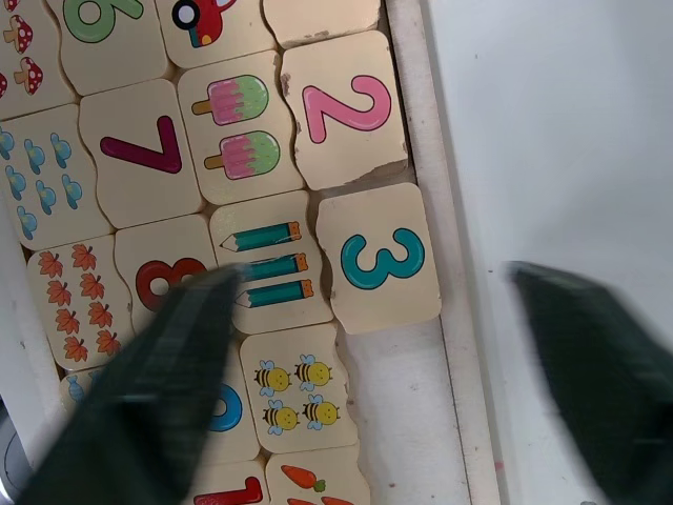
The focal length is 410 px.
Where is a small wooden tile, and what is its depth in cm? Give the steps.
Location: (263, 234)
Endpoints: (256, 199), (284, 328)
Size in pixels = sqrt((284 - 256)^2 + (328 - 199)^2) = 132 px
Physical size: about 3.5 cm
Distance from the camera = focal length * physical size / size in pixels = 410 * 3.5 / 132 = 10.9 cm
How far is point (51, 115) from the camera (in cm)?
10.7
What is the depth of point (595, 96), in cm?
9.7
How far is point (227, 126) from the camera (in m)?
0.103
